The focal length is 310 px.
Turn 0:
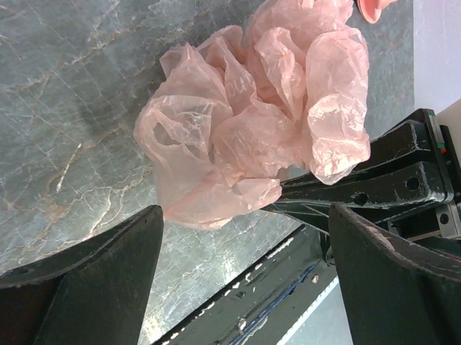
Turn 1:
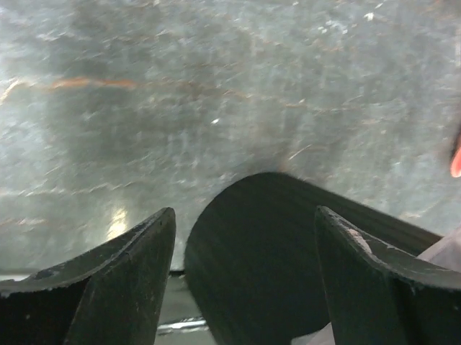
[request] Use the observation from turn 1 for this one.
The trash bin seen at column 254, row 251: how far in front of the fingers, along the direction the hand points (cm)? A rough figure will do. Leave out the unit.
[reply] 3
